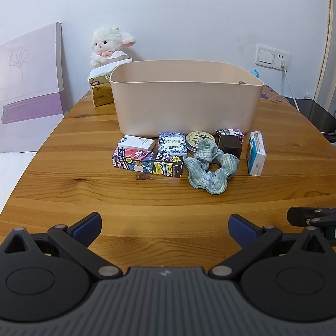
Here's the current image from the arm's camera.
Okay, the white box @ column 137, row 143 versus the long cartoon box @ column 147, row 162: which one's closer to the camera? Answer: the long cartoon box
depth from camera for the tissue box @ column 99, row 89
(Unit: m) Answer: ~0.468 m
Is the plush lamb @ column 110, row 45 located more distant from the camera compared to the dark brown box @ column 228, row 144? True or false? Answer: true
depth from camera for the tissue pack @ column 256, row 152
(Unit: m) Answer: ~0.271 m
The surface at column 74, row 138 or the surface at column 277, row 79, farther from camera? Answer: the surface at column 277, row 79
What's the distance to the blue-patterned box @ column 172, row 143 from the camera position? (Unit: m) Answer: ~0.320 m
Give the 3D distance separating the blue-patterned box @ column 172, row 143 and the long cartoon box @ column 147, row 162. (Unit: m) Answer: ~0.060 m
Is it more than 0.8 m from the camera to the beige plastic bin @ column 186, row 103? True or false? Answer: false
